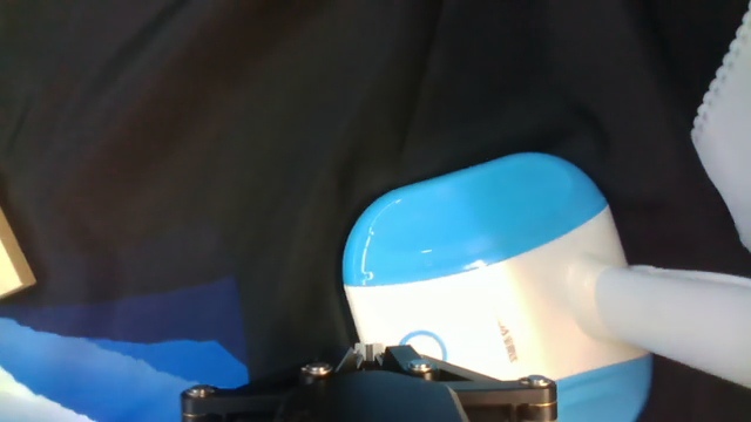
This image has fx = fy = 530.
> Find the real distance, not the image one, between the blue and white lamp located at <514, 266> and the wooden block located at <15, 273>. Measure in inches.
roughly 9.9 inches
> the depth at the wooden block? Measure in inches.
roughly 10.4 inches
